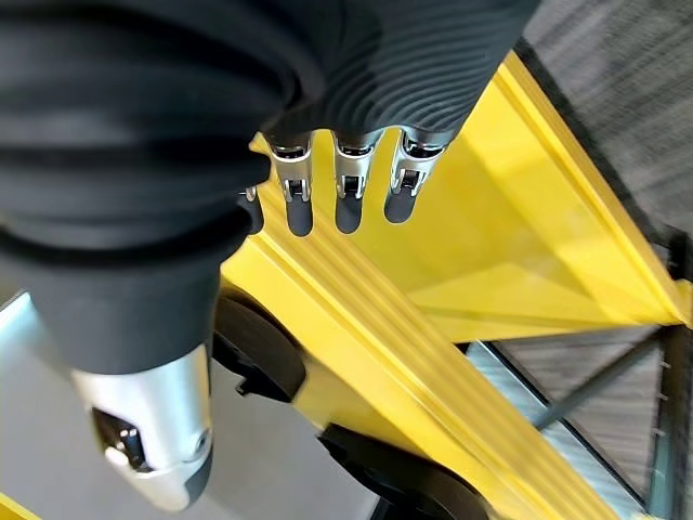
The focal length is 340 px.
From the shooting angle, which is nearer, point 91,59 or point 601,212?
point 91,59

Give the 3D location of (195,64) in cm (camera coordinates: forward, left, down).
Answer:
(4.4, 1.7, -2.7)

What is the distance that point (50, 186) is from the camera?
4.4 cm

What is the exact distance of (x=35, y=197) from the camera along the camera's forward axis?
0.045 meters

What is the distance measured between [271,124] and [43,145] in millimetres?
34

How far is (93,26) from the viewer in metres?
0.037

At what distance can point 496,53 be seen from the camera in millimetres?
73

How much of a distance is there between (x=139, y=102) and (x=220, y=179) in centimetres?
1.5

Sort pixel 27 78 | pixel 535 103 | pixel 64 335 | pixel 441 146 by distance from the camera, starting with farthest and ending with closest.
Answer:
pixel 535 103, pixel 441 146, pixel 64 335, pixel 27 78

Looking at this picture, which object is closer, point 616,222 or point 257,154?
point 257,154

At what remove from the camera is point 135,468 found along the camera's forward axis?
80mm

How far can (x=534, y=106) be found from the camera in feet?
1.301

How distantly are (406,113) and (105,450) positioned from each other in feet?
0.354

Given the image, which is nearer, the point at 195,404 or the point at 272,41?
the point at 272,41

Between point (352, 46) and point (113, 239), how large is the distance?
2.18 inches

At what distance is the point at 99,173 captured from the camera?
44 millimetres

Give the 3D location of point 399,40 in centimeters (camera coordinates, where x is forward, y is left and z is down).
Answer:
(6.6, -1.3, -4.6)

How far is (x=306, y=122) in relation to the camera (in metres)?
0.087

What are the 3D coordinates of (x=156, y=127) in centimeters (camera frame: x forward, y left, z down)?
(4.5, 2.3, -2.0)

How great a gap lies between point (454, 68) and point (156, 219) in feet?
0.225

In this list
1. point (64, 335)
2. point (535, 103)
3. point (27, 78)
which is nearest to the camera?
point (27, 78)

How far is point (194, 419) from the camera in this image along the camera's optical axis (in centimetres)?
8.0
